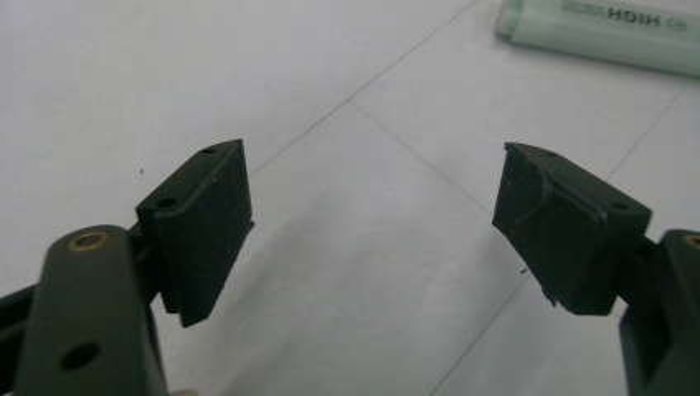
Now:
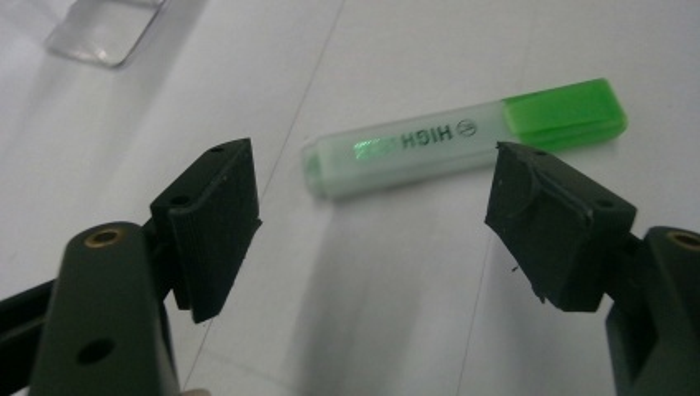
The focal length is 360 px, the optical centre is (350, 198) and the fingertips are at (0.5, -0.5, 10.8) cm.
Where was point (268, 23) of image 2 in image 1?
out of view
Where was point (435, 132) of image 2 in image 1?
[643, 17]
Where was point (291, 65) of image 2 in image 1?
out of view
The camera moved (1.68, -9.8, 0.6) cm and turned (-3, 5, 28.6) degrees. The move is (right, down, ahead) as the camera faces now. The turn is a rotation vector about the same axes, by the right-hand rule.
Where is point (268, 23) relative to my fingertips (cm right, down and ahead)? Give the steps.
Match in image 1: out of view, so can't triangulate
Depth by eye ≈ 18.4 cm
Right of the camera = (x - centre x) * depth / focal length = (268 - 350) * 18.4 / 360 = -4.2 cm
Down from the camera = (y - centre y) * depth / focal length = (23 - 198) * 18.4 / 360 = -8.9 cm
From the fingertips = (right, down, depth) - fingertips = (-4.2, -8.9, 18.4) - (0.5, -0.5, 10.8) = (-4.7, -8.4, 7.6) cm
If I closed now, would that point be between the fingertips? no
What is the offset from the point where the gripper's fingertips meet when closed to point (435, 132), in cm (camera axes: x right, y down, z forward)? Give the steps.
Match in image 1: (643, 17)
Lens distortion: small
With the camera's turn undone = (643, 17) rotated by (3, -5, -28.6) degrees = (483, -107)
Parallax in y = -107 - 132 = -239 px
Pixels from centre = -107 - 198 = -305 px
Depth = (focal length * move down - pixels from centre * move ahead) / parallax = (360 * (-9.8) - (-305) * 0.6) / (-239) = (-3528 - (-183)) / (-239) = -3345 / (-239) = 14.0 cm
Right of the camera = (x - centre x) * depth / focal length = (435 - 350) * 14.0 / 360 = 3.3 cm
Down from the camera = (y - centre y) * depth / focal length = (132 - 198) * 14.0 / 360 = -2.6 cm
From the fingertips = (right, down, depth) - fingertips = (3.3, -2.6, 14.0) - (0.5, -0.5, 10.8) = (2.8, -2.1, 3.2) cm
If I closed now, would that point be between the fingertips? no
